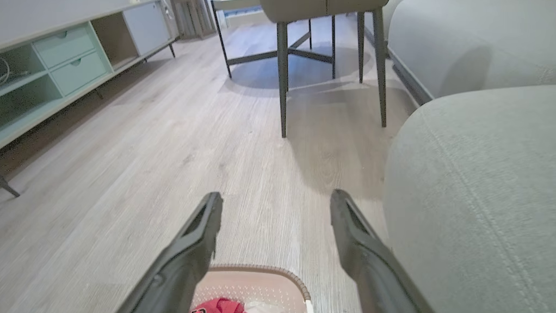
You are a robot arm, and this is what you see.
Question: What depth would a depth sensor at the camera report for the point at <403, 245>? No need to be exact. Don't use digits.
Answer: four hundred twenty-eight millimetres

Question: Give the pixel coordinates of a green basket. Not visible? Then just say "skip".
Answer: skip

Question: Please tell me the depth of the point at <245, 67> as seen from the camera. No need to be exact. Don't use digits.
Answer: one thousand nine hundred forty-one millimetres

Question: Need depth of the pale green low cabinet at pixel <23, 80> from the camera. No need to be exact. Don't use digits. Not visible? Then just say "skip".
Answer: one thousand two hundred fifty-six millimetres

